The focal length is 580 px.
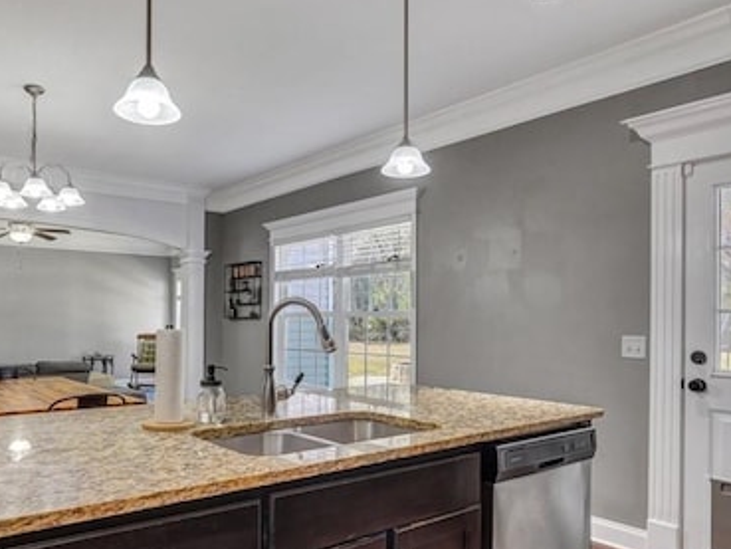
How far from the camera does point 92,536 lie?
982 millimetres

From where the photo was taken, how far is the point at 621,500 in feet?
10.9

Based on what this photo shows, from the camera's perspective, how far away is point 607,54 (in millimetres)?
3433

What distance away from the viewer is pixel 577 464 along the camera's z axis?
215 cm

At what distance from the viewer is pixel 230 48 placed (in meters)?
3.13

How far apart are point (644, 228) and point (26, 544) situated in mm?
3235

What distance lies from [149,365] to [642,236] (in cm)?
749

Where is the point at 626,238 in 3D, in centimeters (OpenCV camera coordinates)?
(137, -18, 339)

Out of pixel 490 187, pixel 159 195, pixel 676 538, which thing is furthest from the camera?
pixel 159 195

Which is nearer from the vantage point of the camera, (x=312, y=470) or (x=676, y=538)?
(x=312, y=470)

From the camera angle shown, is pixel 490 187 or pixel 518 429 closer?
pixel 518 429

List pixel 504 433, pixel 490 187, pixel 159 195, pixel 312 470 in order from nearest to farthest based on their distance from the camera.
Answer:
pixel 312 470 < pixel 504 433 < pixel 490 187 < pixel 159 195

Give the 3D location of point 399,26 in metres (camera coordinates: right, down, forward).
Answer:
(0.14, -1.22, 3.03)

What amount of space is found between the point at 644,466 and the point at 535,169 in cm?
180

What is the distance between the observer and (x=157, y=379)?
5.50 ft

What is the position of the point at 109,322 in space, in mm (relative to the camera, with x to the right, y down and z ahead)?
(-4739, 873, 10038)

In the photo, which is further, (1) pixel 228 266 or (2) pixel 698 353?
(1) pixel 228 266

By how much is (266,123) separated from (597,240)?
2.39m

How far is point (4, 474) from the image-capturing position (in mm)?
1123

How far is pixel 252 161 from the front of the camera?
535cm

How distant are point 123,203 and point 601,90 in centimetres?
441

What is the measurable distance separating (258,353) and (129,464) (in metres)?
4.64

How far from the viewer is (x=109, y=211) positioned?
5650 mm
